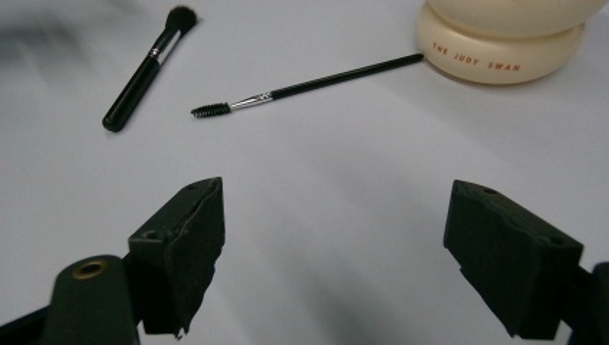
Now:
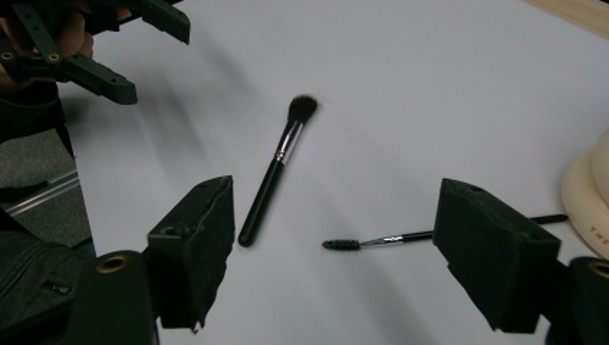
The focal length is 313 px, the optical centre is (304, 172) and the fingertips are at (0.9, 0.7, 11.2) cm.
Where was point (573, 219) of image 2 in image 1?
[428, 54]
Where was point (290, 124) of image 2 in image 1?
[168, 29]
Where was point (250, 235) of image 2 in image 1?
[116, 117]
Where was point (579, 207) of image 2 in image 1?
[429, 37]
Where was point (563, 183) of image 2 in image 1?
[418, 30]
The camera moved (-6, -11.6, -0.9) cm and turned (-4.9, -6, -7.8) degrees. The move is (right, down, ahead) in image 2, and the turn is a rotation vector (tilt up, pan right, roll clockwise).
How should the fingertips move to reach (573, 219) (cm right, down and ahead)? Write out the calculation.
Same point in image 1: (428, 54)
Lens distortion: small
With the camera's turn undone = (428, 54) rotated by (4.9, 6, 7.8) degrees = (492, 37)
Disparity in y = 37 - 219 = -182 px
Pixels from centre = 37 - 172 = -135 px
Depth = (focal length * move down - pixels from centre * move ahead) / disparity = (313 * (-11.6) - (-135) * (-0.9)) / (-182) = (-3630.8 - 121.5) / (-182) = -3752.3 / (-182) = 20.6 cm
Right of the camera: about 17.9 cm
Down from the camera: about 3.1 cm
Offset = (right, down, depth) - fingertips = (17.9, 3.1, 20.6) - (0.9, 0.7, 11.2) = (17.0, 2.4, 9.4) cm
Between the fingers? no
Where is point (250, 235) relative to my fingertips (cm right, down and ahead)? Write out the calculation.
Same point in image 1: (116, 117)
Lens distortion: small
With the camera's turn undone = (116, 117) rotated by (4.9, 6, 7.8) degrees = (165, 70)
Disparity in y = 70 - 235 = -165 px
Pixels from centre = 70 - 172 = -102 px
Depth = (focal length * move down - pixels from centre * move ahead) / disparity = (313 * (-11.6) - (-102) * (-0.9)) / (-165) = (-3630.8 - 91.8) / (-165) = -3722.6 / (-165) = 22.6 cm
Right of the camera = (x - centre x) * depth / focal length = (250 - 304) * 22.6 / 313 = -3.9 cm
Down from the camera = (y - centre y) * depth / focal length = (235 - 172) * 22.6 / 313 = 4.5 cm
Offset = (right, down, depth) - fingertips = (-3.9, 4.5, 22.6) - (0.9, 0.7, 11.2) = (-4.8, 3.8, 11.4) cm
Between the fingers? no
